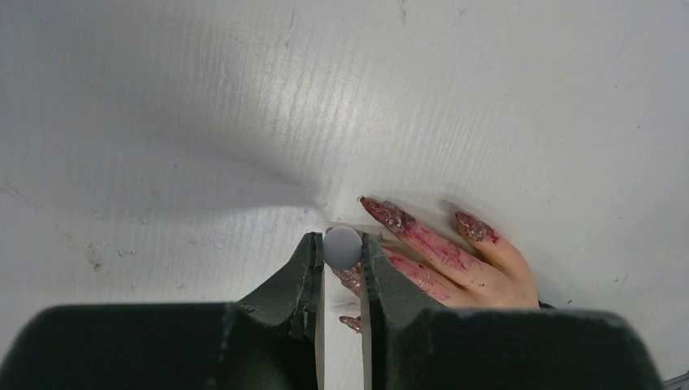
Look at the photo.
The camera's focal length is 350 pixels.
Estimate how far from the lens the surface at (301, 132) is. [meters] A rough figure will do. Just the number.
0.16
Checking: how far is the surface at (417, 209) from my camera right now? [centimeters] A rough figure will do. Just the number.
20
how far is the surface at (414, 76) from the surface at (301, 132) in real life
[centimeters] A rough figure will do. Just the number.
6
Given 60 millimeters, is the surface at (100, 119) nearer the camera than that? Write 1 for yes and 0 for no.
0
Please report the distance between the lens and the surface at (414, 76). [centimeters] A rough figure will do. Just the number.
17
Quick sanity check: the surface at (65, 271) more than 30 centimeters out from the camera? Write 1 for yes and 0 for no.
0
